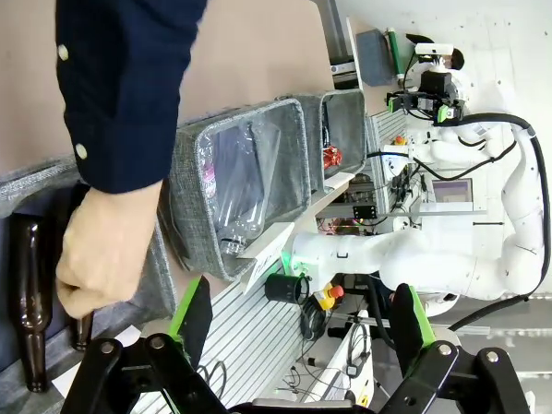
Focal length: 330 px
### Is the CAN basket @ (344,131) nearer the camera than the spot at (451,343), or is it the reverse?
The spot at (451,343).

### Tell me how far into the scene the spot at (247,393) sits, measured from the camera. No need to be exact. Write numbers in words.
Eighty-three centimetres.

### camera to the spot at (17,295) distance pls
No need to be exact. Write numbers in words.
Twenty-six centimetres.

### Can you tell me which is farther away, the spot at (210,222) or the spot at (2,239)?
The spot at (210,222).

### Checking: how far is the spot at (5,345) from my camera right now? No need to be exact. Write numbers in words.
Twenty-six centimetres.

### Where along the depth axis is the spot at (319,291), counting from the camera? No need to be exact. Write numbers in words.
One hundred five centimetres.

